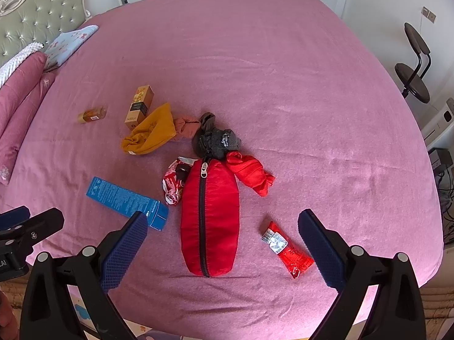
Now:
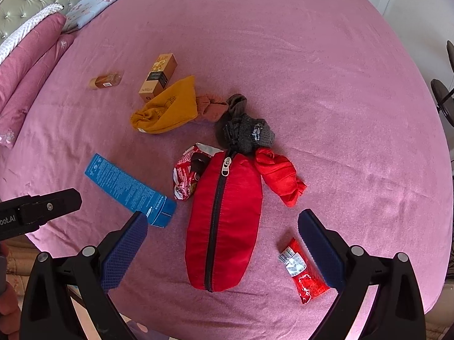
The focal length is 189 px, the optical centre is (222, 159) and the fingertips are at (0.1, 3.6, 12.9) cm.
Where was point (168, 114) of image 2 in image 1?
[152, 136]
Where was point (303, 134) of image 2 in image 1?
[266, 137]
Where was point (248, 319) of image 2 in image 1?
[247, 301]
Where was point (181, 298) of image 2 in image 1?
[184, 292]
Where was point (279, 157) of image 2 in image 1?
[246, 157]
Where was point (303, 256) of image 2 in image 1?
[283, 235]
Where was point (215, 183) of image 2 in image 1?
[198, 185]
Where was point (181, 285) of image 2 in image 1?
[182, 279]
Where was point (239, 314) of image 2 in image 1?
[238, 297]
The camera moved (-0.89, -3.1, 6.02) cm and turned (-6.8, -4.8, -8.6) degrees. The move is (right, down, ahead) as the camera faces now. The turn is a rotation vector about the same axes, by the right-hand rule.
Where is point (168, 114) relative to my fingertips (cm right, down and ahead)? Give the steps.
In image 1: (152, 136)
Lens distortion: small
With the camera's turn undone = (152, 136) rotated by (6.8, 4.8, 8.6) degrees = (174, 105)
Shift in y = 105 - 114 = -9 px, too small to triangulate
Depth ≈ 26.6 cm
Right of the camera ≈ -8.0 cm
Down from the camera ≈ -6.7 cm
From the fingertips = (right, down, depth) - fingertips = (-8.0, -6.7, 26.6) - (0.1, 3.6, 12.9) = (-8.1, -10.3, 13.7) cm
If I closed now, would that point be between the fingertips? no
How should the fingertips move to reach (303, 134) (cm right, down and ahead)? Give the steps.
In image 1: (266, 137)
Lens distortion: too large to triangulate
Depth ≈ 30.2 cm
Right of the camera ≈ 14.0 cm
Down from the camera ≈ -4.2 cm
From the fingertips = (right, down, depth) - fingertips = (14.0, -4.2, 30.2) - (0.1, 3.6, 12.9) = (13.9, -7.8, 17.3) cm
If I closed now, would that point be between the fingertips? no
